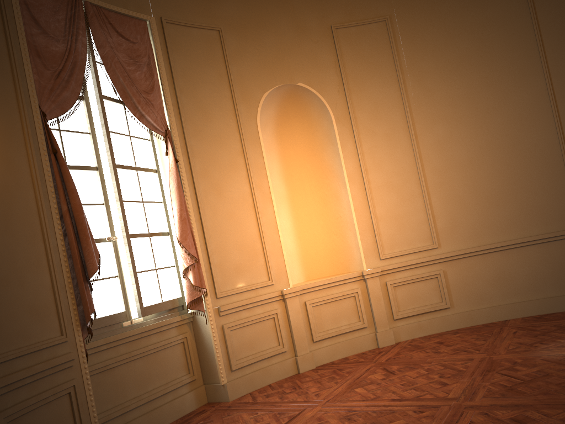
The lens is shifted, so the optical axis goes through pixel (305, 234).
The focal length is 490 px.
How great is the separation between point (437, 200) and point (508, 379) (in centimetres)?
258

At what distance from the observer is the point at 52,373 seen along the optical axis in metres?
3.21

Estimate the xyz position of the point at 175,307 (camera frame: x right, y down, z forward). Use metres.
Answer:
(-1.21, 0.68, 4.59)

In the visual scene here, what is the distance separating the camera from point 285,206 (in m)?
5.84

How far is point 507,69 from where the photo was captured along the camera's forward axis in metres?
5.58

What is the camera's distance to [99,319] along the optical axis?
3.93 m

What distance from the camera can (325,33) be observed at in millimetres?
5758

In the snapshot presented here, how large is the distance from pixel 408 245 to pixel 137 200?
3.06 meters

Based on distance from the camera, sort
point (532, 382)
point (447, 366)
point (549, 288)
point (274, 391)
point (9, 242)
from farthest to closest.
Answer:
1. point (549, 288)
2. point (274, 391)
3. point (447, 366)
4. point (532, 382)
5. point (9, 242)

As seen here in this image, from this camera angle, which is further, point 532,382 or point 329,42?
point 329,42

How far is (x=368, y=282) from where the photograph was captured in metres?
5.58

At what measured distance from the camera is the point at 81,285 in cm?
350

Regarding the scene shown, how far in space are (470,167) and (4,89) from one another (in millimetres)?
4647

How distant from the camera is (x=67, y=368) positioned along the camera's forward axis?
3329 millimetres

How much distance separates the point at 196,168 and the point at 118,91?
97 centimetres

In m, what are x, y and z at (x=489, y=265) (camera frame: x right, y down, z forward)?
(2.14, 0.36, 5.69)

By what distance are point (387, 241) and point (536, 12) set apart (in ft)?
9.93

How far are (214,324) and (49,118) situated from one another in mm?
2253

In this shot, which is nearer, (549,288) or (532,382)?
(532,382)

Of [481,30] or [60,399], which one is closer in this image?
[60,399]

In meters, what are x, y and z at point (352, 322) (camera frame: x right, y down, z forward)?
(0.53, 0.99, 5.53)

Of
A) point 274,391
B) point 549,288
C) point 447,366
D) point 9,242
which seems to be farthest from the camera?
point 549,288

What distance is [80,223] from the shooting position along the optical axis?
3.54m
